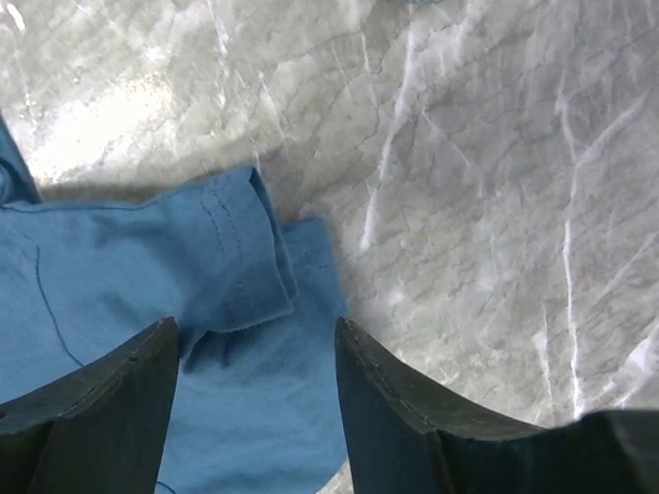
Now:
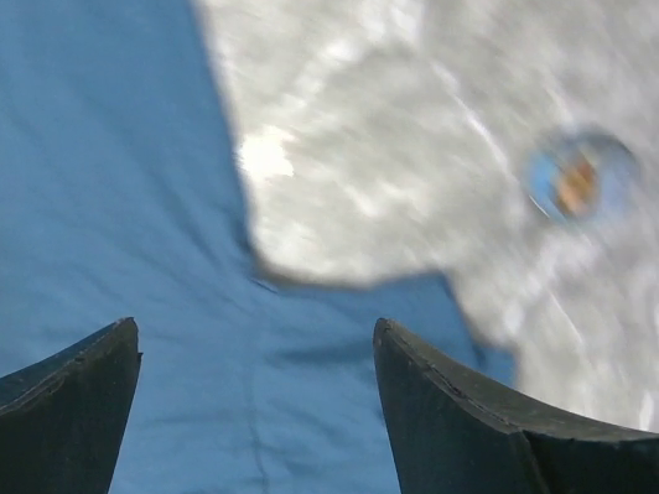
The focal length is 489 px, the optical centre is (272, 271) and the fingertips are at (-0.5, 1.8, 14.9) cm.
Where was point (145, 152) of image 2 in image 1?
out of view
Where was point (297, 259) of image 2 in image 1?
[72, 155]
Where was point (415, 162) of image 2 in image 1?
out of view
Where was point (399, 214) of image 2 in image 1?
[195, 47]
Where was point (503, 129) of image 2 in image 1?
out of view
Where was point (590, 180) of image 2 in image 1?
out of view
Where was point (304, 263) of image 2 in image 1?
[83, 157]
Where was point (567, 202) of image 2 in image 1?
out of view
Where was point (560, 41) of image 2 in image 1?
out of view
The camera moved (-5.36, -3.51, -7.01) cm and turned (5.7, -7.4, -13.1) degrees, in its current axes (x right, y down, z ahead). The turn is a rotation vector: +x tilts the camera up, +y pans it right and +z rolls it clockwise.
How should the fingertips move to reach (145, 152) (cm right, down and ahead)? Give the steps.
Match in image 1: out of view, so can't triangulate
Depth ~ 28.2 cm
Right of the camera = (x - centre x) * depth / focal length = (145 - 272) * 28.2 / 489 = -7.3 cm
Down from the camera = (y - centre y) * depth / focal length = (152 - 271) * 28.2 / 489 = -6.9 cm
From the fingertips = (right, down, depth) - fingertips = (-7.3, -6.9, 28.2) - (-0.5, 1.8, 14.9) = (-6.8, -8.7, 13.3) cm
Is that point where the fingertips would close? no
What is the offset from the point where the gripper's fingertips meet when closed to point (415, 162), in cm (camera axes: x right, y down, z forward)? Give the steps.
Match in image 1: out of view, so can't triangulate
Depth ~ 24.4 cm
Right of the camera = (x - centre x) * depth / focal length = (415 - 272) * 24.4 / 489 = 7.1 cm
Down from the camera = (y - centre y) * depth / focal length = (162 - 271) * 24.4 / 489 = -5.4 cm
From the fingertips = (right, down, depth) - fingertips = (7.1, -5.4, 24.4) - (-0.5, 1.8, 14.9) = (7.6, -7.2, 9.5) cm
Is that point where the fingertips would close? no
